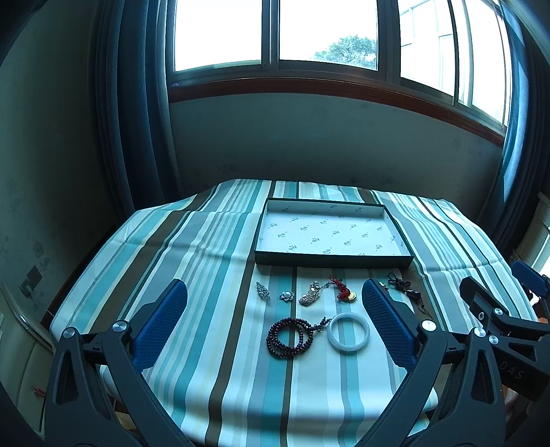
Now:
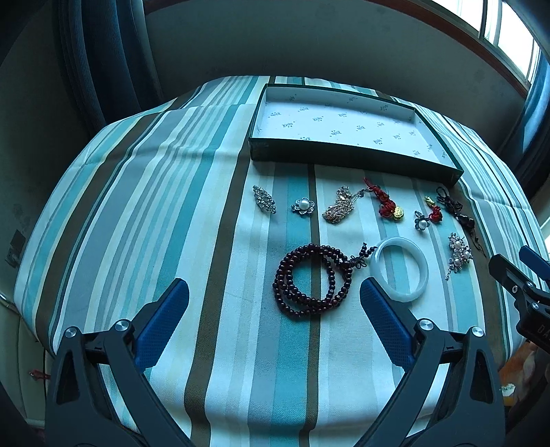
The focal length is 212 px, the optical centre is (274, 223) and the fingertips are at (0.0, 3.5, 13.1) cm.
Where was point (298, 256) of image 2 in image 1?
[281, 324]
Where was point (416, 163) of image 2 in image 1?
[371, 259]
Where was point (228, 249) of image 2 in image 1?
[240, 320]
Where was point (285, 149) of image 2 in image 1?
[278, 258]
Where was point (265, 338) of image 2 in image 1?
[260, 369]
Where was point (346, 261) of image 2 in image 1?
[310, 327]
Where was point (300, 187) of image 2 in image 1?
[286, 283]
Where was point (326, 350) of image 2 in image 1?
[296, 376]
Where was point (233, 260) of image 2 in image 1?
[243, 327]
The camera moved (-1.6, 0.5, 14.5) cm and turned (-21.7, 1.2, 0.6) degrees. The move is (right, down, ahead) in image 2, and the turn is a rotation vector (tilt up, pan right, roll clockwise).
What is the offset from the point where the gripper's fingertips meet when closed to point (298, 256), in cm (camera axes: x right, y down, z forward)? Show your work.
Same point in image 1: (281, 324)
Lens distortion: small
With the camera's turn undone = (281, 324) rotated by (21.7, -1.2, -0.6) degrees = (277, 237)
Parallax in x = 277 - 298 = -21 px
Pixels from centre = 277 - 274 = 3 px
Depth = (focal length * move right - pixels from centre * move ahead) / parallax = (212 * (-1.6) - 3 * 14.5) / (-21) = (-339.2 - 43.5) / (-21) = -382.7 / (-21) = 18.2 cm
Right of the camera = (x - centre x) * depth / focal length = (298 - 274) * 18.2 / 212 = 2.1 cm
Down from the camera = (y - centre y) * depth / focal length = (256 - 223) * 18.2 / 212 = 2.8 cm
From the fingertips = (right, down, depth) - fingertips = (2.1, 2.8, 18.2) - (0.0, 3.5, 13.1) = (2.1, -0.7, 5.1) cm
Between the fingers? no
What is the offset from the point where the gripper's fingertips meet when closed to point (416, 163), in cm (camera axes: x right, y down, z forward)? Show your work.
Same point in image 1: (371, 259)
Lens distortion: too large to triangulate
Depth: about 23.3 cm
Right of the camera: about 19.4 cm
Down from the camera: about -8.2 cm
From the fingertips = (right, down, depth) - fingertips = (19.4, -8.2, 23.3) - (0.0, 3.5, 13.1) = (19.4, -11.7, 10.2) cm
Between the fingers? no
